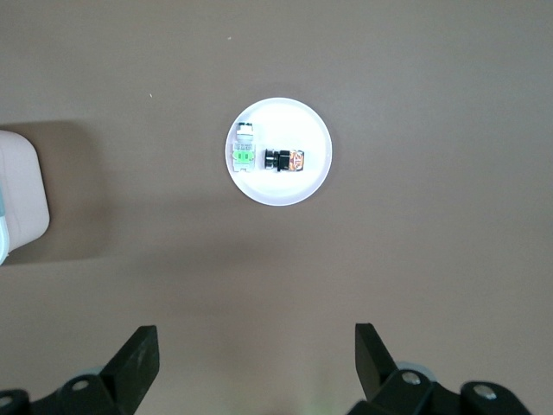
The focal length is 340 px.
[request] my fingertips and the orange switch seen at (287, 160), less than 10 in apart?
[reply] nope
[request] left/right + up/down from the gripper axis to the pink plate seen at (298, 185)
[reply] right by 2.0 in; up by 2.0 in
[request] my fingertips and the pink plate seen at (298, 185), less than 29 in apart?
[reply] yep
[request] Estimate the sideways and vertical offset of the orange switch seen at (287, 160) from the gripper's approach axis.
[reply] right by 1.2 in; up by 3.7 in
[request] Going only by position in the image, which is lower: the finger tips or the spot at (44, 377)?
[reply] the spot at (44, 377)
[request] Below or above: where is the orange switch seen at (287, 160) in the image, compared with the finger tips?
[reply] above
